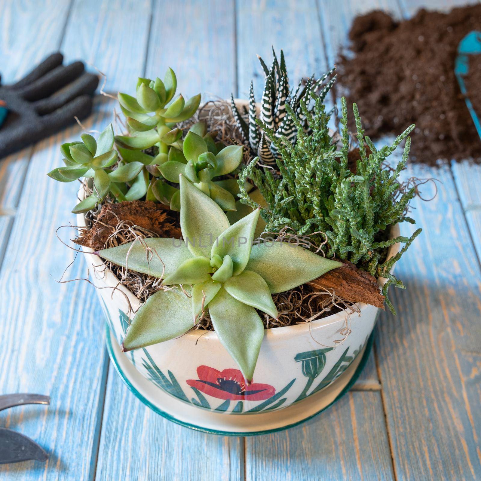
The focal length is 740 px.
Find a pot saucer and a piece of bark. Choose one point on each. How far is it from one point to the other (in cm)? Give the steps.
Pot saucer: at (233, 420), depth ≈ 48.7 cm
Piece of bark: at (134, 217), depth ≈ 45.0 cm
Difference in the image plane ≈ 14.6 cm
Depth difference = 48.7 − 45.0 = 3.7 cm
Straight-line distance = √(difference in the image plane² + depth difference²) = √(14.6² + 3.7²) = 15.1 cm
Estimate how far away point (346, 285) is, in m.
0.42
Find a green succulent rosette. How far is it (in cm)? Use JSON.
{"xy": [213, 278], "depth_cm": 40.8}
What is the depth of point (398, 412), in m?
0.51
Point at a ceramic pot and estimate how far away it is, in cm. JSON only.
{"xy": [219, 374], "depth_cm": 42.9}
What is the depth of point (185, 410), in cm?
49.4
